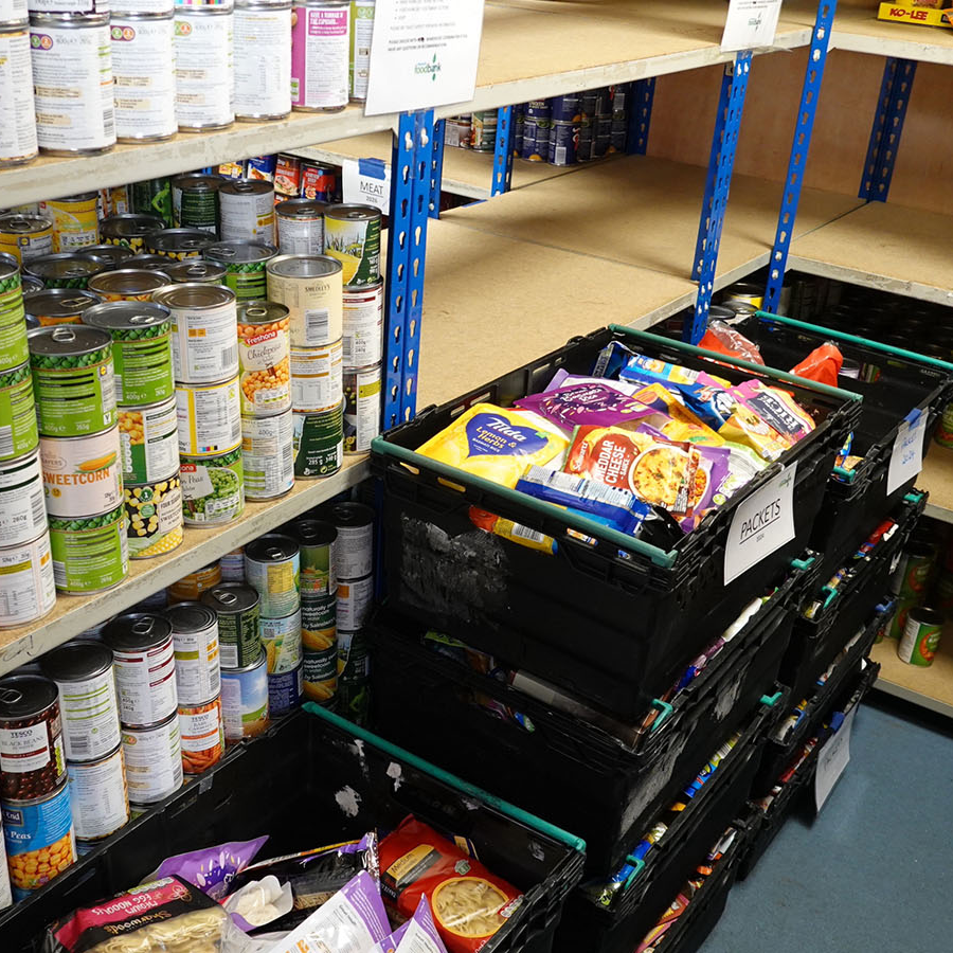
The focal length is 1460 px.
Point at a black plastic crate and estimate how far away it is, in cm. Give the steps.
Position in the image: (594, 570)
Opposite edges: (383, 570), (814, 516)
Size in pixels = √((814 − 383)² + (570 − 516)²) = 434 px
Physical size ≈ 43.8 cm
Distance from the camera = focal length × physical size ÷ size in pixels = 1460 × 43.8 ÷ 434 = 147.3 cm
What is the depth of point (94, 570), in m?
1.228
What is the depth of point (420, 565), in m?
1.543
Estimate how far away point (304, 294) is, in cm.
136.9
